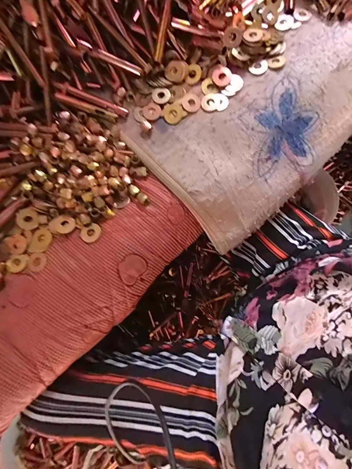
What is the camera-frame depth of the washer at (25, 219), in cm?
31.4
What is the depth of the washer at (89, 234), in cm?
30.8
